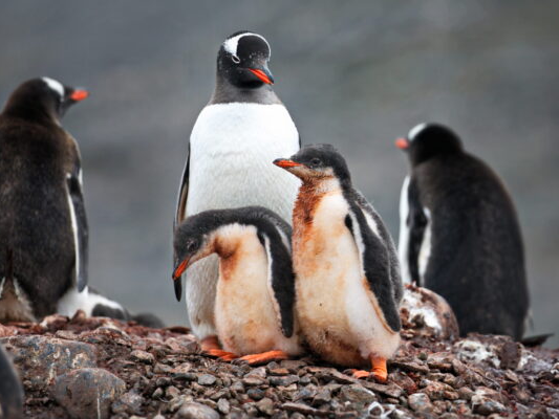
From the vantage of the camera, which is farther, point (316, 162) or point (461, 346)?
point (461, 346)

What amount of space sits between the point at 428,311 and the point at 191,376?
10.9 ft

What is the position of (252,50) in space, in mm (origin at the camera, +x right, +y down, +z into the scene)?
(-133, -777, 8906)

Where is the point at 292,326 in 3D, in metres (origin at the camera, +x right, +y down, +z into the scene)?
(0.05, 0.46, 7.17)

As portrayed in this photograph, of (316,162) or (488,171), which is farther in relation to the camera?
(488,171)

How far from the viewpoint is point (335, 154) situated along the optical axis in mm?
7184

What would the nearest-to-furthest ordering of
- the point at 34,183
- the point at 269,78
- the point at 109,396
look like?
the point at 109,396
the point at 269,78
the point at 34,183

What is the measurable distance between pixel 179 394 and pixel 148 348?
3.23 ft

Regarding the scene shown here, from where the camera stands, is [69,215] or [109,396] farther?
[69,215]

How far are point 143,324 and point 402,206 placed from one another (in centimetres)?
331

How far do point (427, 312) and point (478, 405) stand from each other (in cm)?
315

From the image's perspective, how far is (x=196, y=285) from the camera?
8914 millimetres

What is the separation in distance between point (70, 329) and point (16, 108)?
3.77m

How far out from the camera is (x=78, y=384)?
262 inches

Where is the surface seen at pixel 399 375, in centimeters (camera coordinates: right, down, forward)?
(48, 67, 738)

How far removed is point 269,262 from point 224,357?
2.02ft

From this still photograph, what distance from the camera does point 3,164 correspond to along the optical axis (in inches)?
501

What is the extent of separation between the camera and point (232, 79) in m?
9.16

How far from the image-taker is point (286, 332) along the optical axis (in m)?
7.15

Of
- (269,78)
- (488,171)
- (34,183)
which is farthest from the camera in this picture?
(488,171)

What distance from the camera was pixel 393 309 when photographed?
690 centimetres

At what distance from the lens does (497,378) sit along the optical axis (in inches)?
324

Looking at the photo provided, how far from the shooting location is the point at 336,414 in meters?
6.48
